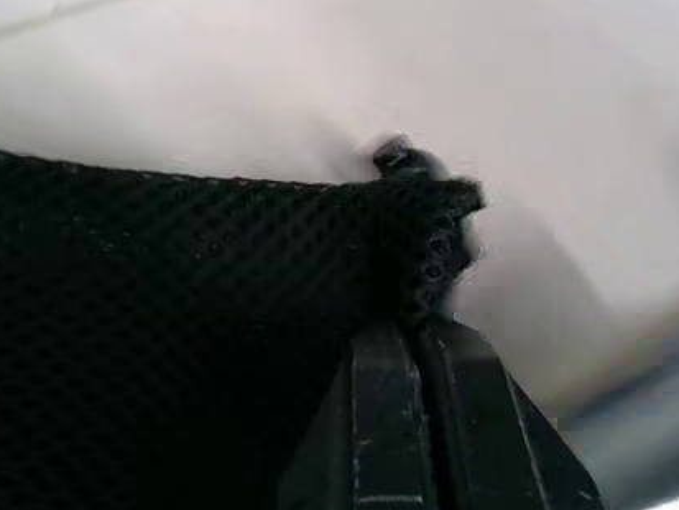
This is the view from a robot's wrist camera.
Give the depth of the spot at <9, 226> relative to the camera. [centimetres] Approx. 11.4 centimetres.
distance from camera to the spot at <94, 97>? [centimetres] Approx. 15.1 centimetres.
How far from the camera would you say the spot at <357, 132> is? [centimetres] Approx. 17.5 centimetres.
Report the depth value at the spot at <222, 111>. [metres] Approx. 0.162 metres.
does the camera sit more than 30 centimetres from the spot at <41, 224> No.
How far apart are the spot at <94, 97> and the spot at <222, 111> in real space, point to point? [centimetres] Approx. 3.0 centimetres.
